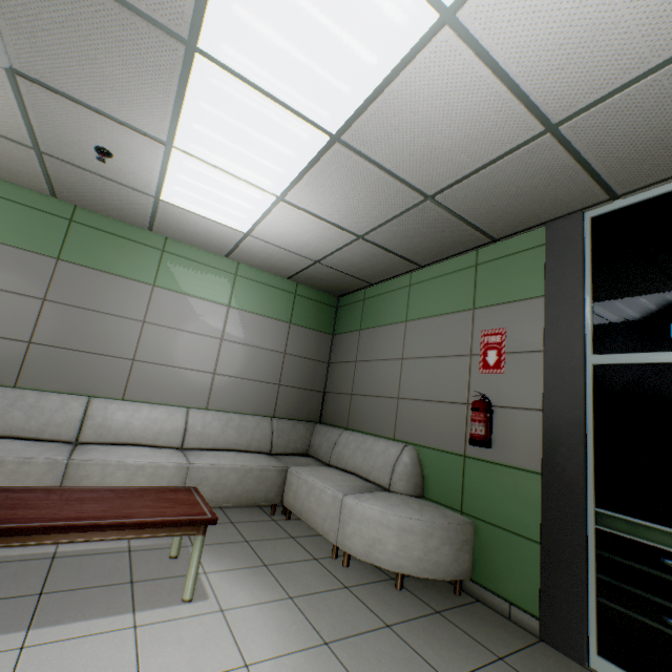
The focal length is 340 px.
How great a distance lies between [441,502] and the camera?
3.35 meters

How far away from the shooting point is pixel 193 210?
3746mm

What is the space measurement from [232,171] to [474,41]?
206 cm

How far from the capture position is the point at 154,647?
5.94 feet

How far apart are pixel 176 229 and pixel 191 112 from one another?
2113 millimetres

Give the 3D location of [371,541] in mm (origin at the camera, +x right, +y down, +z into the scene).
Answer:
(303, 1766, 2891)

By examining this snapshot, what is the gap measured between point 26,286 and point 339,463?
4163mm

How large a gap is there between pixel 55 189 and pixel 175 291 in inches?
63.7

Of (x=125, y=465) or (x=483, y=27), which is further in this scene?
(x=125, y=465)

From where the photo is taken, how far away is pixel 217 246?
181 inches

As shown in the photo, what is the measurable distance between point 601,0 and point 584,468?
268cm

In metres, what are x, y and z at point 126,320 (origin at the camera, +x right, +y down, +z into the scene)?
(-2.62, -0.19, 4.21)

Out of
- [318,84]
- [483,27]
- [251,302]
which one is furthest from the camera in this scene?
[251,302]

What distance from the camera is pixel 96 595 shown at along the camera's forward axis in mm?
2158

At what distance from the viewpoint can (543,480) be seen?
262 centimetres

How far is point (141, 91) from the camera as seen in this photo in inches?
90.4

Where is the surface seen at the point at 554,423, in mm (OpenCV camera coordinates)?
(1722, 690, 2643)

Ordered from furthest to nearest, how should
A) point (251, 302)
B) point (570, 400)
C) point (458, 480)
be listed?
1. point (251, 302)
2. point (458, 480)
3. point (570, 400)

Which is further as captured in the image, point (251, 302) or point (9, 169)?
point (251, 302)

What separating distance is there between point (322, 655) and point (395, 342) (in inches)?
126

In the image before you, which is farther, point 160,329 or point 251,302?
point 251,302

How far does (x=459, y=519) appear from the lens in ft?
9.66

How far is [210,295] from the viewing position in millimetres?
4793
